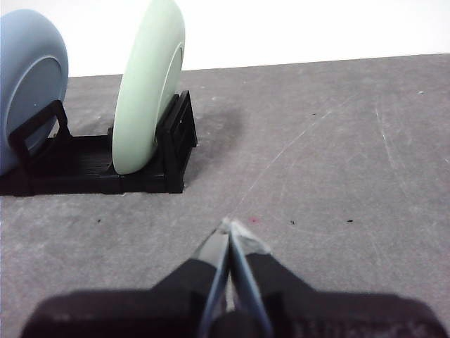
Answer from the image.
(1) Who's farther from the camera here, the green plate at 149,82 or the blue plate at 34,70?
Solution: The blue plate is more distant.
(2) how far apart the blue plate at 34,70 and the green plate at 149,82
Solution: About 15.5cm, straight-line.
